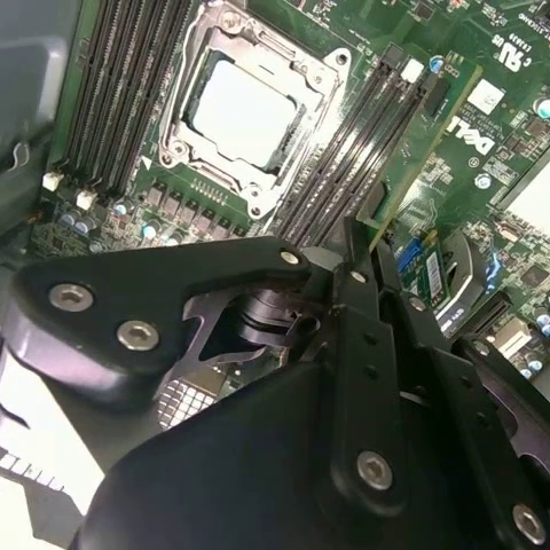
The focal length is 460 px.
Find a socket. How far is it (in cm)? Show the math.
Location: (243, 110)
Opposite edges: (219, 184), (277, 32)
Size in the image = sqrt((277 - 219)^2 + (184 - 32)^2) = 163 px
Physical size: about 8.2 cm
Distance from the camera = focal length * physical size / size in the image = 460 * 8.2 / 163 = 23.1 cm
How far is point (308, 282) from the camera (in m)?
0.123
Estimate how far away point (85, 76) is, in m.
0.227
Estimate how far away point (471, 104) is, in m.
0.215
